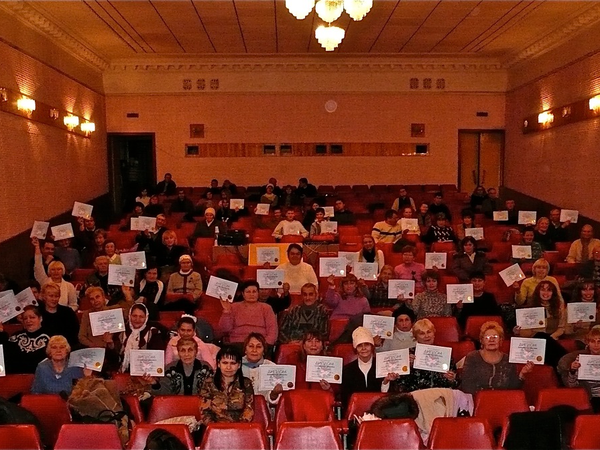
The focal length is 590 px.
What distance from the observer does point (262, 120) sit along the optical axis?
15246 mm

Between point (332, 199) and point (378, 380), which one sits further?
point (332, 199)

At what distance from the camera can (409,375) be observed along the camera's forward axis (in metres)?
4.74

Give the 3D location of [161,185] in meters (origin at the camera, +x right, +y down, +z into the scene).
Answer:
(-3.27, -0.93, 13.95)

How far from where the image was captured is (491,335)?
478 cm

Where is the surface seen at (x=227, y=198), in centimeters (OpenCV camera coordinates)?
(-153, -56, 1250)

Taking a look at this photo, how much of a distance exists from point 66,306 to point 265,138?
9.76 metres

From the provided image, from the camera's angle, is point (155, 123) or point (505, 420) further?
point (155, 123)

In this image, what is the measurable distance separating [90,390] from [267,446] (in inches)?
57.3

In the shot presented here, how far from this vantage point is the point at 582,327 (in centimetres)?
630

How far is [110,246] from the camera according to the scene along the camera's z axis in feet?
25.9

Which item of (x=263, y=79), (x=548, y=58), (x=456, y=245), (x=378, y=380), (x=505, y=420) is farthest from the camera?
(x=263, y=79)

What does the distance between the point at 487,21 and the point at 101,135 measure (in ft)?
29.8

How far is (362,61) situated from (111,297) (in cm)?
1016

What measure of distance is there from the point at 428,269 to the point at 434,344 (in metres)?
2.56

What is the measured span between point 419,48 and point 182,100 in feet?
19.5

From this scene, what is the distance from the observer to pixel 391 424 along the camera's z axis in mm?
3757

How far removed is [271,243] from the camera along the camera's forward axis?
9260 millimetres

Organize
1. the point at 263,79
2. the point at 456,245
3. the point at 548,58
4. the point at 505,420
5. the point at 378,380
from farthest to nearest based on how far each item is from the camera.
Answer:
the point at 263,79, the point at 548,58, the point at 456,245, the point at 378,380, the point at 505,420

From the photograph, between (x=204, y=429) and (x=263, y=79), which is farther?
(x=263, y=79)

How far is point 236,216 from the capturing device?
11.2 metres

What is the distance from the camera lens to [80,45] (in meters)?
12.2

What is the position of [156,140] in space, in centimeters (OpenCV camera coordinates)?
(-366, -216, 1513)
